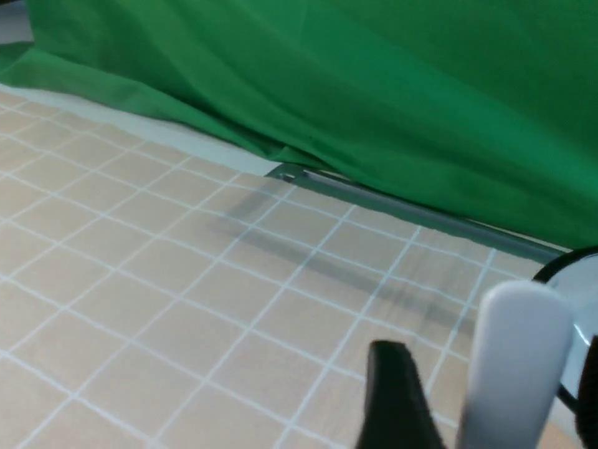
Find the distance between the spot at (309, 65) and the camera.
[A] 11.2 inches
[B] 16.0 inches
[B]
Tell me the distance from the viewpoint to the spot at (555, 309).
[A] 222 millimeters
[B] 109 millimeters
[B]
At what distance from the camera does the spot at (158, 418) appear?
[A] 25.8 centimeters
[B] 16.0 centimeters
[A]
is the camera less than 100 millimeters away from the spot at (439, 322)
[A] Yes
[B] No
[B]
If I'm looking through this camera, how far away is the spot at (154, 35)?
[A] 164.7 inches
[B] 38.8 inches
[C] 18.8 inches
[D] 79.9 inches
[C]
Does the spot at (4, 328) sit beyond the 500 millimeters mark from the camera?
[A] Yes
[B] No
[B]
